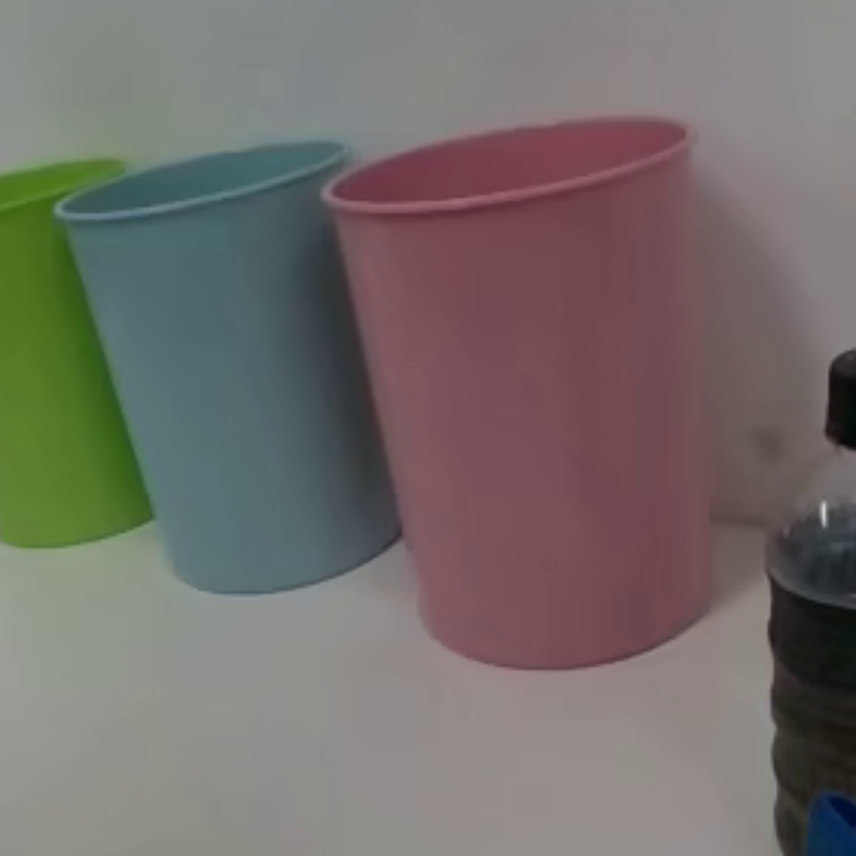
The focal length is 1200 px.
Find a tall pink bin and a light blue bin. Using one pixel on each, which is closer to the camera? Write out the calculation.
Tall pink bin: pixel (534, 348), depth ≈ 48.6 cm
Light blue bin: pixel (229, 333), depth ≈ 60.7 cm
Compare the depths: 48.6 < 60.7
Closer: tall pink bin
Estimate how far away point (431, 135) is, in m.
0.654
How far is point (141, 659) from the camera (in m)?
0.631
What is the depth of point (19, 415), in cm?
74.4
